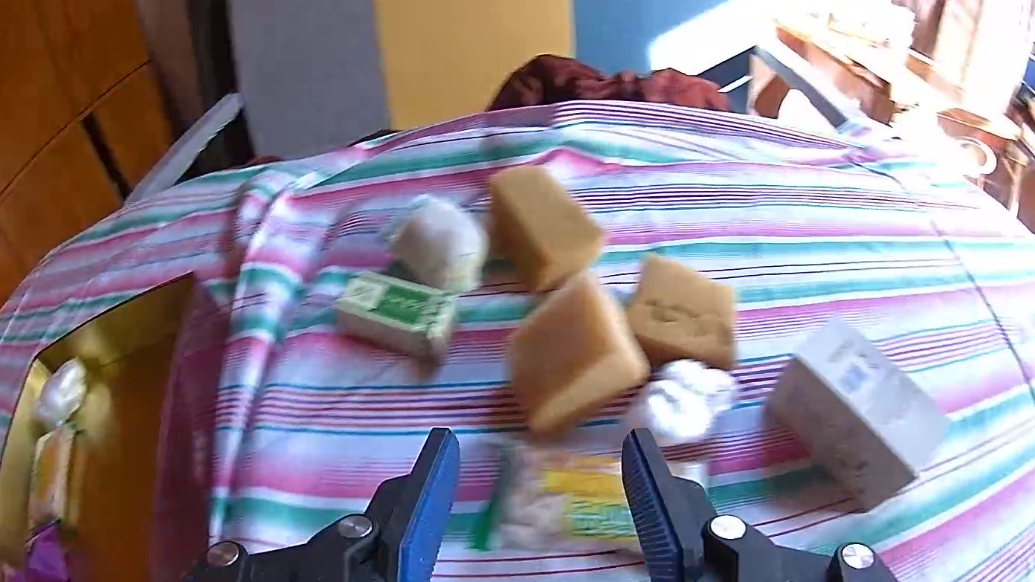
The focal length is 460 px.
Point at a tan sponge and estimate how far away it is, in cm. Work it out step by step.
Position in the image: (576, 354)
Opposite edges: (513, 390), (625, 319)
Size in pixels = √((625 - 513)² + (390 - 319)²) = 133 px
Physical size ≈ 6.8 cm
Distance = focal length × physical size / size in pixels = 460 × 6.8 / 133 = 23.5 cm
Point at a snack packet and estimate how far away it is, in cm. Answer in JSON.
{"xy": [551, 501], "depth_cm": 19.3}
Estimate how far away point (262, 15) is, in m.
0.689
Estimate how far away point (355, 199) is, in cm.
39.3
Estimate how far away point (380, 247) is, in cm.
34.2
